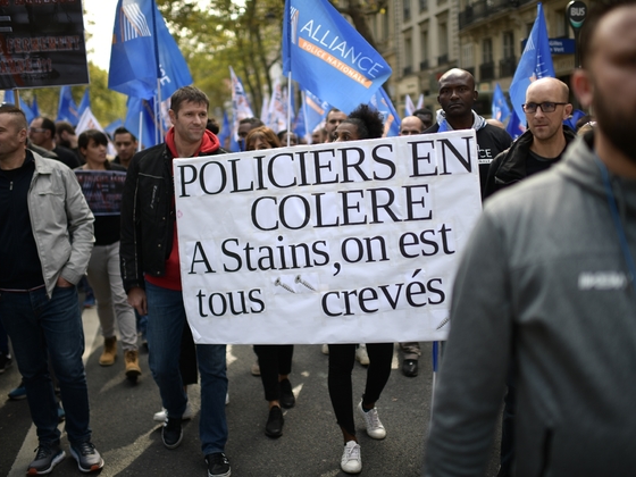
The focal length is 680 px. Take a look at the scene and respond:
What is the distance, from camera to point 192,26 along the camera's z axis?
18.9m

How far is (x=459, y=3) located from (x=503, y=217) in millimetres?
38709

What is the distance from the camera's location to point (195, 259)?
3.81m

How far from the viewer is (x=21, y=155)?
13.6 feet

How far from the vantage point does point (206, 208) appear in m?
3.81

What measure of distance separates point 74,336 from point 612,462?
3.45m

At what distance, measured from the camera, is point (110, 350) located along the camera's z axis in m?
6.43

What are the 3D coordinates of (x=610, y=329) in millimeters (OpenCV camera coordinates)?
(623, 195, 1447)

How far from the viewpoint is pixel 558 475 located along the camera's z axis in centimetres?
153

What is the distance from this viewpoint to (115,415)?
16.6 ft

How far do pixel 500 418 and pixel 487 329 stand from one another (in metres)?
3.62

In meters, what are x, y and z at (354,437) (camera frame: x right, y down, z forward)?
(0.22, 1.17, 4.02)

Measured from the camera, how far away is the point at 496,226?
5.11 ft

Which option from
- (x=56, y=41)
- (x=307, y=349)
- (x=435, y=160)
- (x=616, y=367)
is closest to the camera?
(x=616, y=367)

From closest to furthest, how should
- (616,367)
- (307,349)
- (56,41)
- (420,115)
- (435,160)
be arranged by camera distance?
(616,367) → (435,160) → (56,41) → (307,349) → (420,115)

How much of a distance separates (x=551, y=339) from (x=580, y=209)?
11.7 inches

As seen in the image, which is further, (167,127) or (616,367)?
(167,127)

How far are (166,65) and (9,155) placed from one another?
359cm

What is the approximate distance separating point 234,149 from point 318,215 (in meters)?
10.0

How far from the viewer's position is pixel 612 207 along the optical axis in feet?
4.92

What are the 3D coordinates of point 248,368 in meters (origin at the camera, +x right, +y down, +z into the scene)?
(-0.62, 1.15, 6.10)

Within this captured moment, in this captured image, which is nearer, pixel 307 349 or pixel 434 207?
pixel 434 207

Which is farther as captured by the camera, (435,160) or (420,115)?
(420,115)
